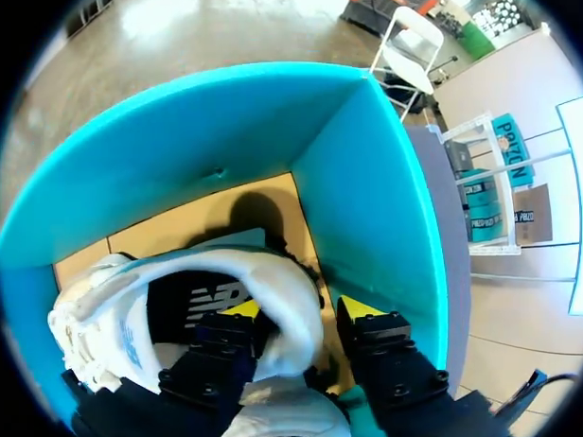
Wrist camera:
Give me the range from the camera to the box at (367,200). In m, please.

0.10m

Of the surface at (216,177) and the surface at (337,128), which lies nearer to the camera?

the surface at (337,128)

Could you estimate how far the surface at (319,113) is from the camera in m?

0.09m

what is distance of the surface at (271,102) to the camera
In m, please.

0.07m

